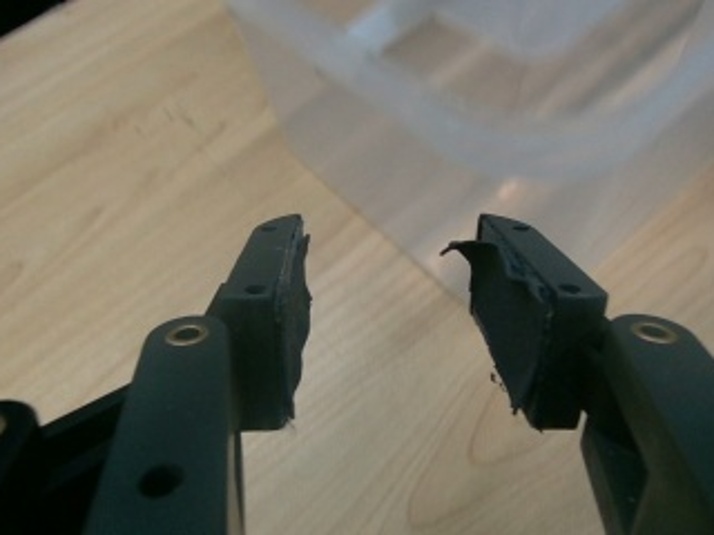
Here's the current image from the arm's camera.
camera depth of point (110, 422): 3 inches
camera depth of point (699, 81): 5 inches
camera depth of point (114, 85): 13 inches
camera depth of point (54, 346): 9 inches
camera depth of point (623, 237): 8 inches
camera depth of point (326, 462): 7 inches
